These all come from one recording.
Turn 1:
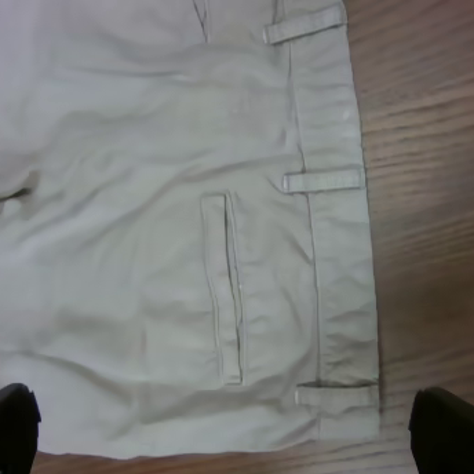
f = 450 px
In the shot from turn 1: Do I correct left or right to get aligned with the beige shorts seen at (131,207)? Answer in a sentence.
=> For the beige shorts seen at (131,207), it's left.
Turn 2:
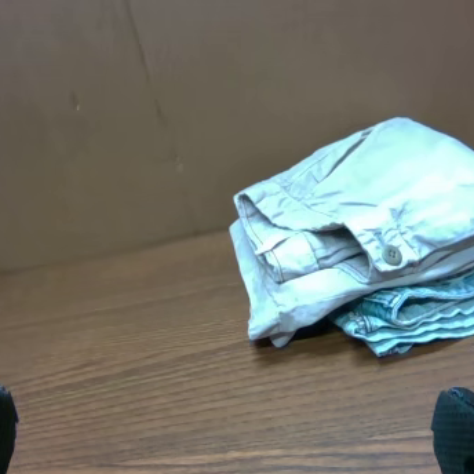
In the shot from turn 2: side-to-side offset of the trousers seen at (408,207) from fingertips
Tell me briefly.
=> Best guess: 14.8 cm to the right.
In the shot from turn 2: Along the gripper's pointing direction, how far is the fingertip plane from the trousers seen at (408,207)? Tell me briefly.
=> 27.2 cm along the approach axis.
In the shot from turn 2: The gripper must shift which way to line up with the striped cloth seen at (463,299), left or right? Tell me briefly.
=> Hmm, right.
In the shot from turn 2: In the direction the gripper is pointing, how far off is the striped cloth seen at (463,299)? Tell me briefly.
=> 23.2 cm forward.
